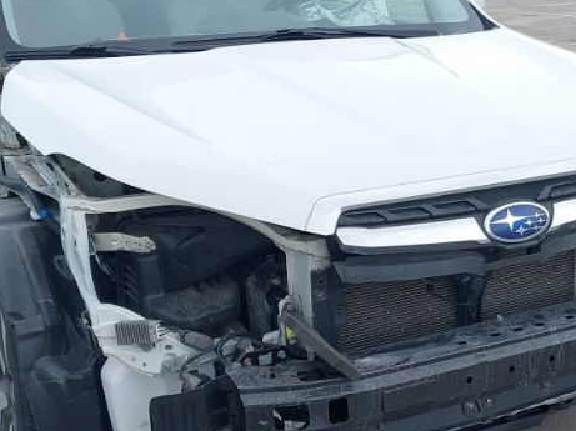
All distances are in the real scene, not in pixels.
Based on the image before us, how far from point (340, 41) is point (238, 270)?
1.21 m

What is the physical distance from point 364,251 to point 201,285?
54 centimetres

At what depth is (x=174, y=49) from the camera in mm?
3823

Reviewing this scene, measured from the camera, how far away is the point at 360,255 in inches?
110

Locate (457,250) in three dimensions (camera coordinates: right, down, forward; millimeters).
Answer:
(447, 92, 2858)

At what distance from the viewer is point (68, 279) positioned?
10.8 feet

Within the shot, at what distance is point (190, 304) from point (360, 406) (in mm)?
569

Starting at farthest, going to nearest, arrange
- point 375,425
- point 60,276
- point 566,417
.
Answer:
point 566,417 > point 60,276 > point 375,425

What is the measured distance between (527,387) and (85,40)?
6.23ft

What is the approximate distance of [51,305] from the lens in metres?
3.21

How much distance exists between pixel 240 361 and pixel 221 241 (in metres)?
0.34

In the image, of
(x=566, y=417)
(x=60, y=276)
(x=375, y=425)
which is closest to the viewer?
(x=375, y=425)

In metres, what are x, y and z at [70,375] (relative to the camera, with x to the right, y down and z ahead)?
(-0.59, 0.44, 3.04)

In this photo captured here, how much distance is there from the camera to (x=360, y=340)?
296cm

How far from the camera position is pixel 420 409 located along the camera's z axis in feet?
9.33

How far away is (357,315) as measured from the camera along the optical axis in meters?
2.94

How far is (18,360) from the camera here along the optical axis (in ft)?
10.3

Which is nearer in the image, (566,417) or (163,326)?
(163,326)

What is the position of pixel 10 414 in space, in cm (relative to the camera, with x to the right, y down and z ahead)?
(-89, 64, 362)

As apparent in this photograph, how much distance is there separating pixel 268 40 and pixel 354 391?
1.63m

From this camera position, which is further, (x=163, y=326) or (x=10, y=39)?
(x=10, y=39)

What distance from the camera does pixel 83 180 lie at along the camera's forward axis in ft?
10.0
